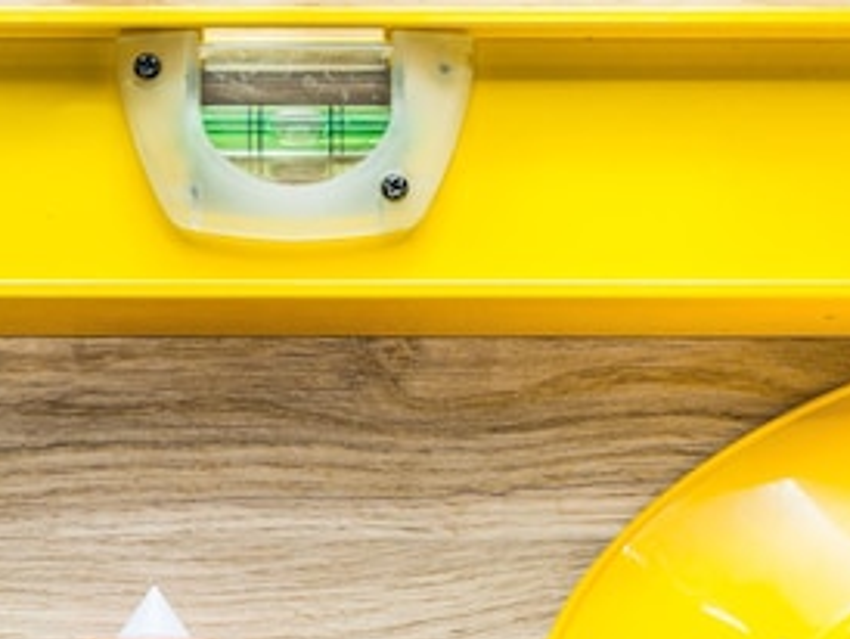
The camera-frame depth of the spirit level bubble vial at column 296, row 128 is 23.1 inches.
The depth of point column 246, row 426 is 23.3 inches.
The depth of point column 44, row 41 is 23.2 inches.
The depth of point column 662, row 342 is 23.3 inches.
